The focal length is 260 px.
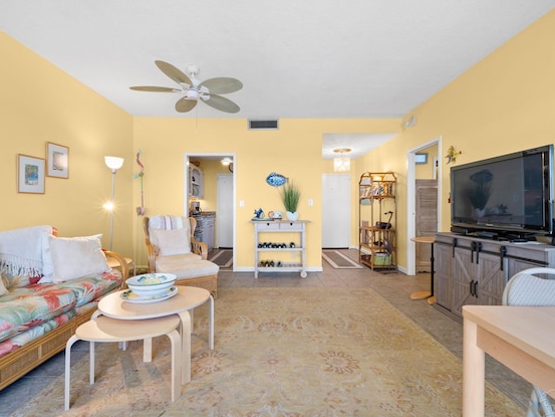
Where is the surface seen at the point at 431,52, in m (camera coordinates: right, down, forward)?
(1.54, -1.56, 2.61)

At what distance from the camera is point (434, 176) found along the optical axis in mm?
4802

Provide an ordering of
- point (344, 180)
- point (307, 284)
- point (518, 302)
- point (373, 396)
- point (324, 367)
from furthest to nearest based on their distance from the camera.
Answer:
1. point (344, 180)
2. point (307, 284)
3. point (324, 367)
4. point (373, 396)
5. point (518, 302)

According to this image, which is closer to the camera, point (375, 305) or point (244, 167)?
point (375, 305)

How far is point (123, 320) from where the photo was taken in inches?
62.1

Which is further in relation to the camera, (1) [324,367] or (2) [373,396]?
(1) [324,367]

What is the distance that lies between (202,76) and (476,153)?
318cm

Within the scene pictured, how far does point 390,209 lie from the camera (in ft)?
16.5

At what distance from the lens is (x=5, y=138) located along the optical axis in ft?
7.63

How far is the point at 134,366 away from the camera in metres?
1.83

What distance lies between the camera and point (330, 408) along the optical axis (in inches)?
57.2

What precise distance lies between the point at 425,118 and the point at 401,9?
211 centimetres

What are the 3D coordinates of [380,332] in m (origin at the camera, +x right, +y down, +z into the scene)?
(0.93, 1.11, 2.33)

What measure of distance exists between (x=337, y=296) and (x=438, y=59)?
9.39ft

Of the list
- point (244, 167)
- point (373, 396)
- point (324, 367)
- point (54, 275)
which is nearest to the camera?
point (373, 396)

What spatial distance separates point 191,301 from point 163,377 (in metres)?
0.52

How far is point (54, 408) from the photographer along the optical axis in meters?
1.43

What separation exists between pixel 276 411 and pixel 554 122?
2.89 meters

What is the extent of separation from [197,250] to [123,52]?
8.46ft

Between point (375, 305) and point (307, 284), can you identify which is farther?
point (307, 284)

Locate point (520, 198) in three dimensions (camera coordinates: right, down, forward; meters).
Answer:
(1.89, -0.08, 2.03)

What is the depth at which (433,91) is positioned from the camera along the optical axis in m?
3.48

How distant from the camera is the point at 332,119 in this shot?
178 inches
